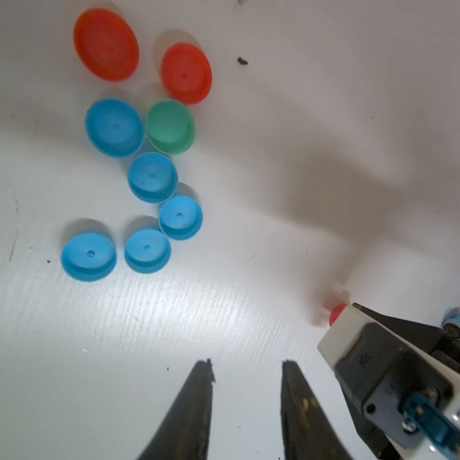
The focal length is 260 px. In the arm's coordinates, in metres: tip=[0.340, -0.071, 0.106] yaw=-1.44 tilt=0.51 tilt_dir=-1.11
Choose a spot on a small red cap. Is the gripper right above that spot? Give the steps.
Small red cap: at (106, 43)
Going straight down, the gripper lands at: (183, 269)
Offset right in the picture ≈ -0.029 m
Offset up in the picture ≈ 0.117 m
Picture right, in the arm's axes = (cos(yaw), sin(yaw)) = (cos(-1.44), sin(-1.44)) = (0.130, -0.991)
Picture up, in the arm's axes = (-sin(yaw), cos(yaw)) = (0.991, 0.130)
Move = offset right × picture right + offset up × picture up = -0.029 × (0.130, -0.991) + 0.117 × (0.991, 0.130) = (0.112, 0.044) m
Target = tip + move = (0.340, -0.071) + (0.112, 0.044) = (0.452, -0.027) m
Distance to move = √(0.112² + 0.044²) = 0.120 m
Lined up (within 0.02 m)? 0.120 ≥ 0.02, so no
